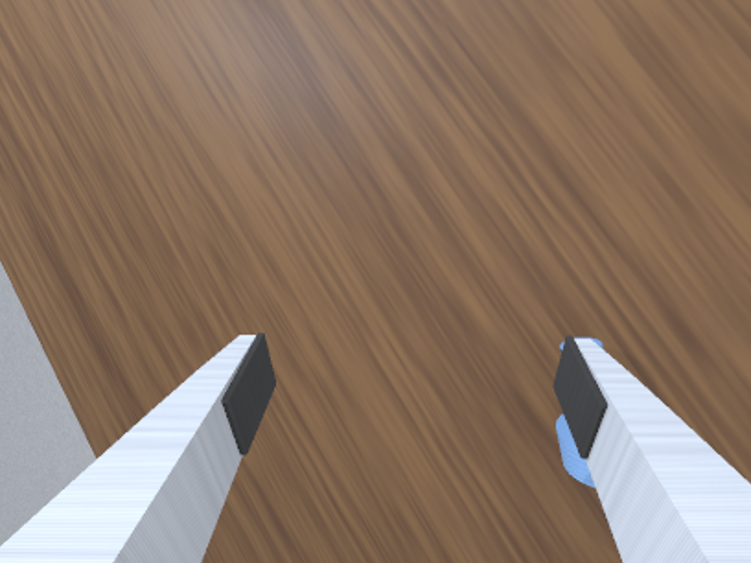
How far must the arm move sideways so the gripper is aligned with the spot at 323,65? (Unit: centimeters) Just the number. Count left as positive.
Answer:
4.8
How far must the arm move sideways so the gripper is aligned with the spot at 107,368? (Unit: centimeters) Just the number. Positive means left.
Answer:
21.6
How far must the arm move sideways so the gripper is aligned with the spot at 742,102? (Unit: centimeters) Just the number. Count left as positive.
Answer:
-11.9
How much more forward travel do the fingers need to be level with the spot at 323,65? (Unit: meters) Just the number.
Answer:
0.140
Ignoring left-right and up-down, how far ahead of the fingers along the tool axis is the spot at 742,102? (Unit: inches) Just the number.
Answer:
3.0
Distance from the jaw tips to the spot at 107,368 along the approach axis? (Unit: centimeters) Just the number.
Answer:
11.7
